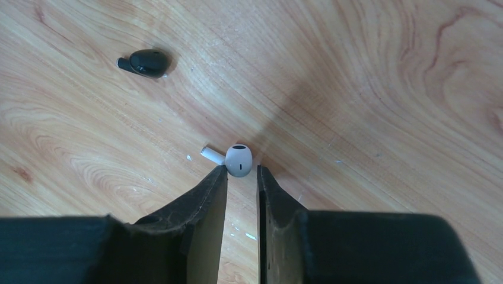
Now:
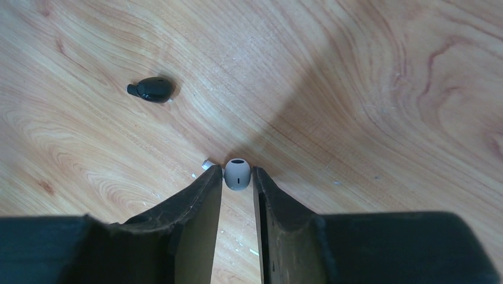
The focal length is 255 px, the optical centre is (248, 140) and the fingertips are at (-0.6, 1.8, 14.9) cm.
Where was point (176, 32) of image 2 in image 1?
[174, 1]
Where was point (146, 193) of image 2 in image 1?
[137, 178]
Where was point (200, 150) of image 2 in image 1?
[196, 130]
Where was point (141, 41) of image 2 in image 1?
[134, 9]
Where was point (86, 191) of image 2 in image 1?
[69, 178]
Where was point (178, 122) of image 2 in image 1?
[173, 100]
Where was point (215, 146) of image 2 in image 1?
[213, 125]
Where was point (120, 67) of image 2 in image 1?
[109, 38]
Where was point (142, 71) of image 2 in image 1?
[134, 44]
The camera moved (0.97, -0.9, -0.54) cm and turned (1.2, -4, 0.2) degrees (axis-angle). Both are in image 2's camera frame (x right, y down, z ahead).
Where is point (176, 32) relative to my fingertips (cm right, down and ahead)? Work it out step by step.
In image 1: (174, 1)
Lens distortion: small
Without the rotation = (174, 1) rotated by (-1.2, 4, -0.2) degrees = (193, 10)
Disparity in y = 10 - 32 = -22 px
Pixels from centre = 10 - 140 = -130 px
Depth = (focal length * move down - pixels from centre * move ahead) / disparity = (255 * (-0.9) - (-130) * (-0.54)) / (-22) = (-229.5 - 70.2) / (-22) = -299.7 / (-22) = 13.6 cm
Right of the camera = (x - centre x) * depth / focal length = (176 - 248) * 13.6 / 255 = -3.8 cm
Down from the camera = (y - centre y) * depth / focal length = (32 - 140) * 13.6 / 255 = -5.8 cm
Offset = (right, down, depth) - fingertips = (-3.8, -5.8, 13.6) - (-0.6, 1.8, 14.9) = (-3.2, -7.6, -1.3) cm
Between the fingers? no
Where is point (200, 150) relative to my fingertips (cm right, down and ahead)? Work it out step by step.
In image 1: (196, 130)
Lens distortion: small
Without the rotation = (196, 130) rotated by (-1.2, 4, -0.2) degrees = (214, 136)
Disparity in x = 214 - 200 = 14 px
Pixels from centre = 214 - 248 = -34 px
Depth = (focal length * move right - pixels from centre * move ahead) / disparity = (255 * 0.97 - (-34) * (-0.54)) / 14 = (247.35 - 18.36) / 14 = 228.99 / 14 = 16.4 cm
Right of the camera = (x - centre x) * depth / focal length = (200 - 248) * 16.4 / 255 = -3.1 cm
Down from the camera = (y - centre y) * depth / focal length = (150 - 140) * 16.4 / 255 = 0.6 cm
Offset = (right, down, depth) - fingertips = (-3.1, 0.6, 16.4) - (-0.6, 1.8, 14.9) = (-2.5, -1.2, 1.5) cm
Between the fingers? no
